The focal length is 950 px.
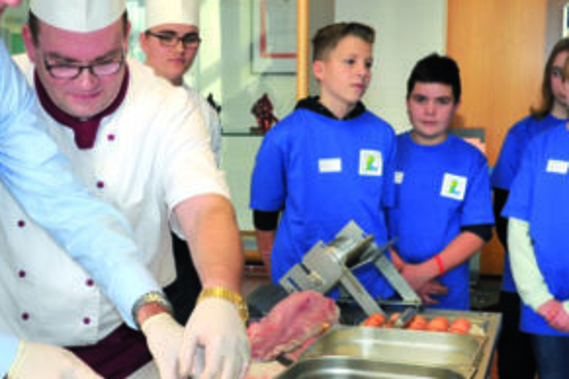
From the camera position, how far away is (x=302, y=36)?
4.22m

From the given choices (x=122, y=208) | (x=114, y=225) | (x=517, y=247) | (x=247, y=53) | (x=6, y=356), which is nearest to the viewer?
(x=6, y=356)

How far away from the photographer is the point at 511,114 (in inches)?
255

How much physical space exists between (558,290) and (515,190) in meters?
0.31

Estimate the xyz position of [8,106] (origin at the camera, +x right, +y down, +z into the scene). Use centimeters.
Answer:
(-48, -14, 163)

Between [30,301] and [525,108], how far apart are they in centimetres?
511

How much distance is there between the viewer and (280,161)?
302cm

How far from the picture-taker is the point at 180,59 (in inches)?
120

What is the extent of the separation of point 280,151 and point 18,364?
1.79 meters

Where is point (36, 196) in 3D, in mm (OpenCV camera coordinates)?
(-440, 12, 1670)

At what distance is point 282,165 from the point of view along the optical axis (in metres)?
3.03

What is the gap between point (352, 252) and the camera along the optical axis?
2.15 m

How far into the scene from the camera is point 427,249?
2.97 m

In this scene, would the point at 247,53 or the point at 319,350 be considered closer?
the point at 319,350

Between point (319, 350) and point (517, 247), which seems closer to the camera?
point (319, 350)

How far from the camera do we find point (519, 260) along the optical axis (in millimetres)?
2675

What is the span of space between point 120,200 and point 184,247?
934mm

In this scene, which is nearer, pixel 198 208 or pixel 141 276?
pixel 141 276

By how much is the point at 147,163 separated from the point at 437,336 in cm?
69

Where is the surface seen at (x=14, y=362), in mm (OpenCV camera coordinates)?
(-377, 242, 1304)

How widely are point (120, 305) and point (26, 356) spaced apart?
0.25 meters

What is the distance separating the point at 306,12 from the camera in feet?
13.9

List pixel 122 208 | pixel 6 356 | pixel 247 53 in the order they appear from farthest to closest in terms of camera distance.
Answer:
1. pixel 247 53
2. pixel 122 208
3. pixel 6 356
